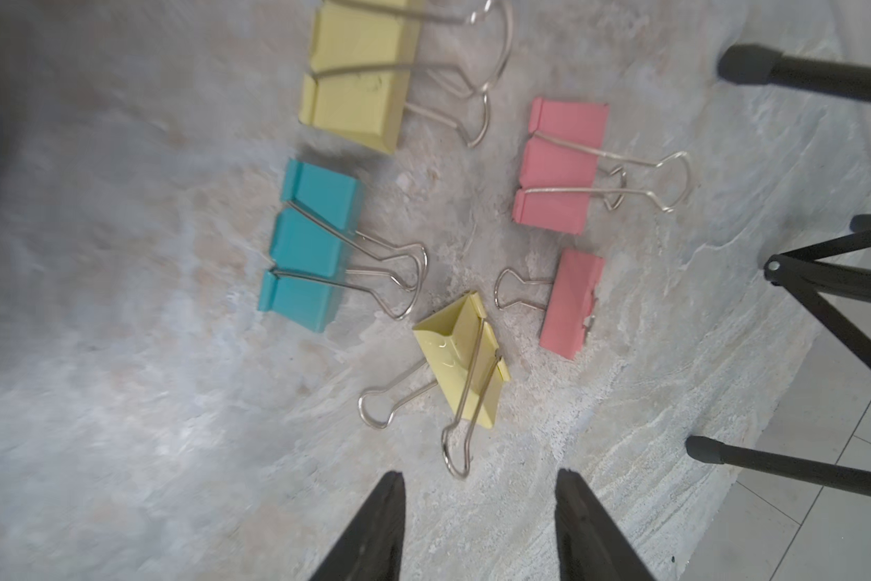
- If the pink clip at pixel column 555, row 166 started tipping sideways toward the yellow binder clip at pixel column 371, row 16, which side of the pink clip at pixel column 555, row 166, left or right as the camera sees it, would need a brace?
(a) right
(b) left
- b
- Which side of the yellow binder clip at pixel column 371, row 16, left or right as the camera sees it, would you poke so that it slides closer to the pink clip at pixel column 555, row 166?
(a) left
(b) right
- a
